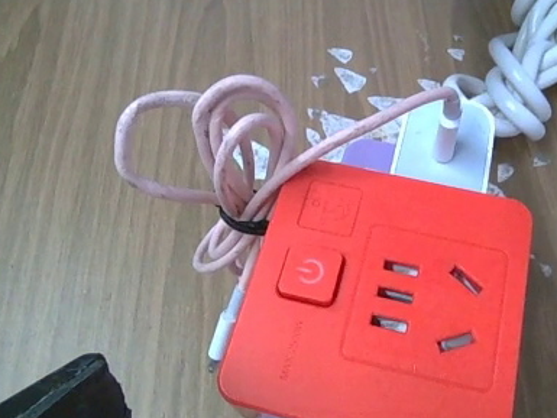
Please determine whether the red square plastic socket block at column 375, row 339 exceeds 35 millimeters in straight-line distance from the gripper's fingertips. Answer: no
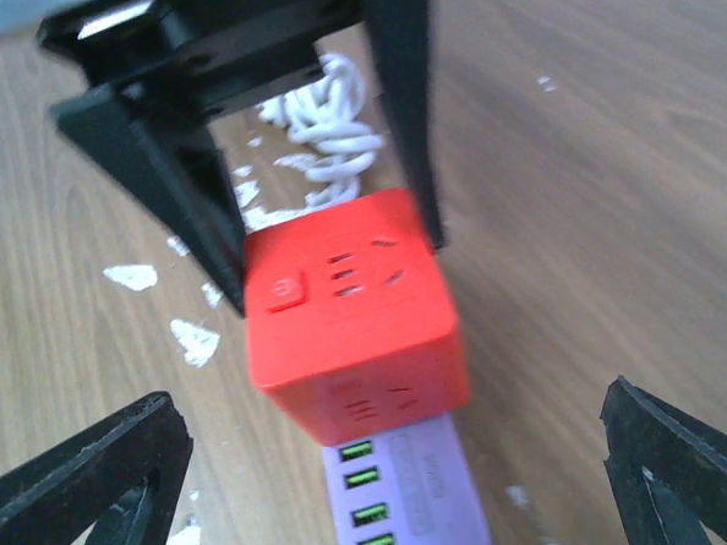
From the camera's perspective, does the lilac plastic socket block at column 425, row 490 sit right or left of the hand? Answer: right
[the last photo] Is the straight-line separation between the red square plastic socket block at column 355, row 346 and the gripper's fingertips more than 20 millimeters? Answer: yes
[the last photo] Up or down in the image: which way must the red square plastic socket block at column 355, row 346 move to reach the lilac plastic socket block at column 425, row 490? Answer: down
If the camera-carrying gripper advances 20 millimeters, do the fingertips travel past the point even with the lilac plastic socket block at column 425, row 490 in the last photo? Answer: no
